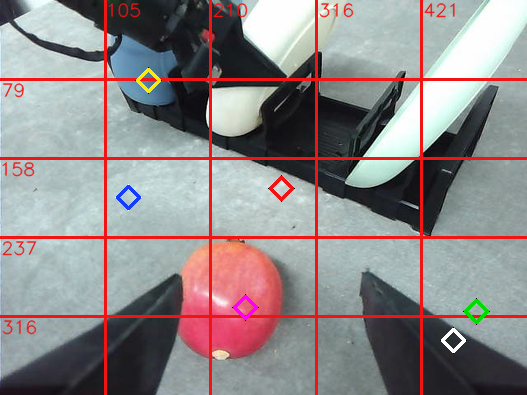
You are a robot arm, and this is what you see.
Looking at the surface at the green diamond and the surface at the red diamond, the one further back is the surface at the red diamond.
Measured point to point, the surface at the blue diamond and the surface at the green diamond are 0.336 m apart.
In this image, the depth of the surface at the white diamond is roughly 0.082 m.
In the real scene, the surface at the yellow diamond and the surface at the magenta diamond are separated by 0.268 m, point to point.
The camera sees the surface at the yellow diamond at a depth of 0.388 m.
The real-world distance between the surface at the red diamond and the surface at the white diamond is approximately 0.300 m.
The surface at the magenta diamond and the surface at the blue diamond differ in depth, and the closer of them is the surface at the magenta diamond.
